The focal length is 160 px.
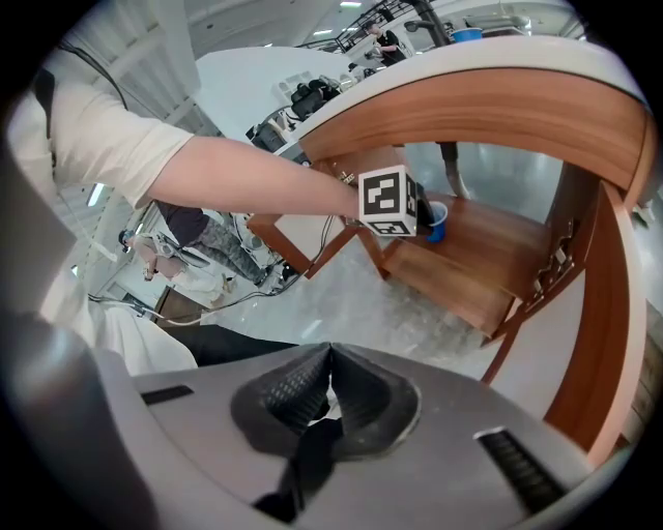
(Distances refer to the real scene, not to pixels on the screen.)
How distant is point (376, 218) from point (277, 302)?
3.975 feet

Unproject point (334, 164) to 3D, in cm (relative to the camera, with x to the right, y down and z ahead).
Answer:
(0.0, -30.5, 41.5)

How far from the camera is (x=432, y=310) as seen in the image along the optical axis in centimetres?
62.2

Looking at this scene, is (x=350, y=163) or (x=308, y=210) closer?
(x=308, y=210)

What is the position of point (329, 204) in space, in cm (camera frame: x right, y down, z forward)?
(-0.7, -10.2, 24.6)

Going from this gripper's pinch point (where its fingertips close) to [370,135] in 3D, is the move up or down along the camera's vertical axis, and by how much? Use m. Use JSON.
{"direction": "up", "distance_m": 0.253}

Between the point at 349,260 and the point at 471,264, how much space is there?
2.698 feet

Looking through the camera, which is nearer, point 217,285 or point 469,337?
point 469,337

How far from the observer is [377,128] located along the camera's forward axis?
175mm

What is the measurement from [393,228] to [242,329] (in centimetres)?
155.6

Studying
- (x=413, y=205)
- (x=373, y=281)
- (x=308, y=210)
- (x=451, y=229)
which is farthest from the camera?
(x=373, y=281)

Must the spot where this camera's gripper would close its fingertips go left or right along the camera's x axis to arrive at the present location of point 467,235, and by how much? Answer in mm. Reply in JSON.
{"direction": "right", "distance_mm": 325}

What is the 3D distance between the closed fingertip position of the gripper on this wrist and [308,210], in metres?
0.202

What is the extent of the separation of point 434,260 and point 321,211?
581 mm

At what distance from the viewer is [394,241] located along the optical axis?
0.744 metres

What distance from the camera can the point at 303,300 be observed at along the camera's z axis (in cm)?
108.5

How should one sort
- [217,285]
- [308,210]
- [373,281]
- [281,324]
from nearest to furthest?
1. [308,210]
2. [373,281]
3. [281,324]
4. [217,285]

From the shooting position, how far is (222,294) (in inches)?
79.63

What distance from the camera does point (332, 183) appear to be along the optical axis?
9.28 inches

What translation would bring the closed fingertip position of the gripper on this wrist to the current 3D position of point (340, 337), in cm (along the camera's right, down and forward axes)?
(4.0, 32.6, 67.9)

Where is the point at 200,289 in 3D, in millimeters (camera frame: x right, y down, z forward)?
(-2031, 345, 1937)

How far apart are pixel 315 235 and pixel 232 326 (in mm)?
1537

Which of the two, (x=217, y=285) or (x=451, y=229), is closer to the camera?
(x=451, y=229)

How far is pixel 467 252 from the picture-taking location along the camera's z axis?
0.285m

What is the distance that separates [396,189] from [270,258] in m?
1.577

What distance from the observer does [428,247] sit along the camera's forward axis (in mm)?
348

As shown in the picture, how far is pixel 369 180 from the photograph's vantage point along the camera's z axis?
188 millimetres
